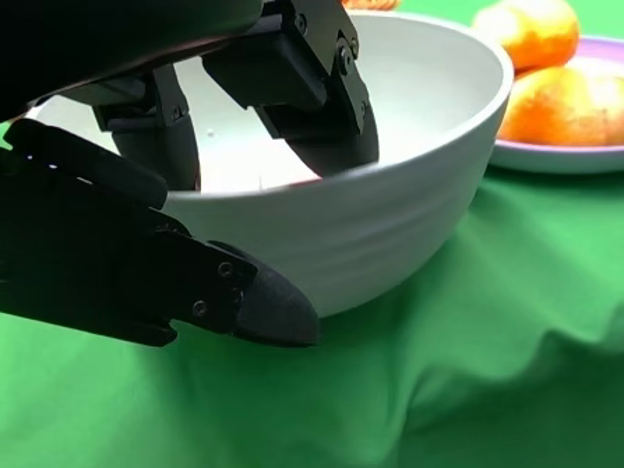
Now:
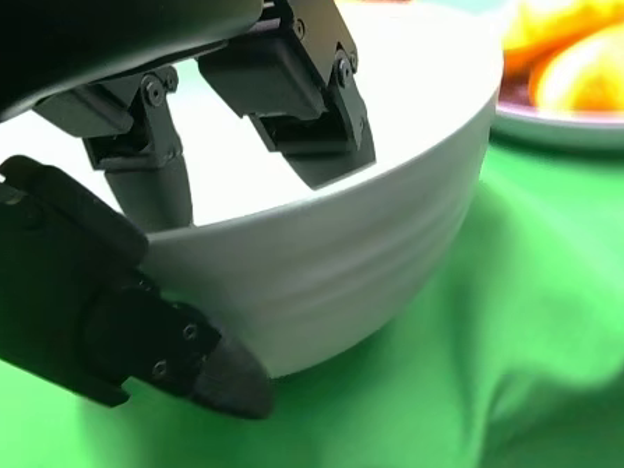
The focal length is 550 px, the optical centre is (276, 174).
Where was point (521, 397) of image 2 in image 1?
[439, 387]
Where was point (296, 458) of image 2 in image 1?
[242, 433]
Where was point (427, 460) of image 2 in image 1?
[354, 437]
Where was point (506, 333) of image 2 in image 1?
[432, 332]
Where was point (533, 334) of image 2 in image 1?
[456, 334]
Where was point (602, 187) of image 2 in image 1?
[531, 208]
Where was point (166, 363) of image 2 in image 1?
on the gripper
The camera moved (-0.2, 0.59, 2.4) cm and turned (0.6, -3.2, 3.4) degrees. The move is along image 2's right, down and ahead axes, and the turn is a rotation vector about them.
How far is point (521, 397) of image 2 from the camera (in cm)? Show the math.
Match in image 1: (439, 387)
Lens distortion: small
Corrected for the turn = (439, 387) rotated by (-0.6, 3.2, -3.4) degrees = (487, 387)
Disparity in x = 487 − 521 = -34 px
Pixels from centre = 487 − 276 = 211 px
Depth = (focal length × move right − pixels from centre × move ahead) / disparity = (550 × (-0.2) − 211 × 2.4) / (-34) = (-110 − 506.4) / (-34) = -616.4 / (-34) = 18.1 cm
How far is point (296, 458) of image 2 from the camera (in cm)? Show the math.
Match in image 1: (242, 433)
Lens distortion: small
Corrected for the turn = (242, 433) rotated by (-0.6, 3.2, -3.4) degrees = (288, 440)
Disparity in y = 440 − 458 = -18 px
Pixels from centre = 440 − 174 = 266 px
Depth = (focal length × move down − pixels from centre × move ahead) / disparity = (550 × 0.59 − 266 × 2.4) / (-18) = (324.5 − 638.4) / (-18) = -313.9 / (-18) = 17.4 cm
